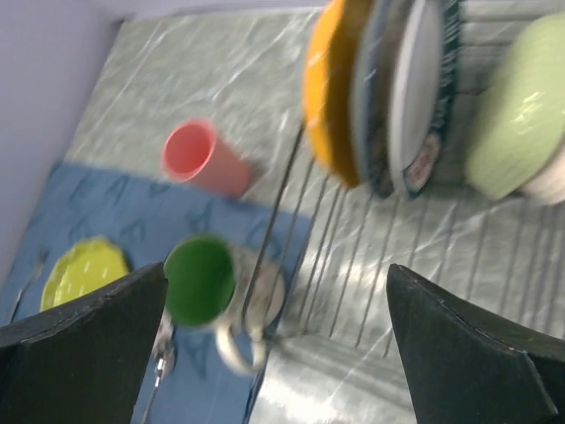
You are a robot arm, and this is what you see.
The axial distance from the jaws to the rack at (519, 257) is 140 mm.
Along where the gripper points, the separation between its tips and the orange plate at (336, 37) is 222 mm.
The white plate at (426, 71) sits 301 mm from the gripper's fingertips.
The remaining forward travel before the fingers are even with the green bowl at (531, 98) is 167 mm.
